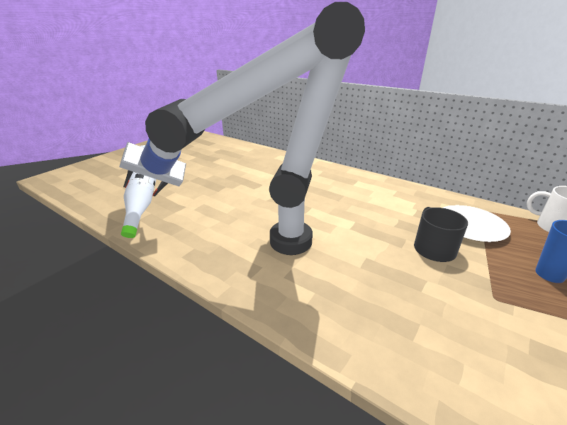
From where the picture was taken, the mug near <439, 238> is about 64 cm away.
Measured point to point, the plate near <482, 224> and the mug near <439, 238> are 22 cm apart.
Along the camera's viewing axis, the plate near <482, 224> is 78 cm out.
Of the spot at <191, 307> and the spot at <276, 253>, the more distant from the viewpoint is the spot at <191, 307>.
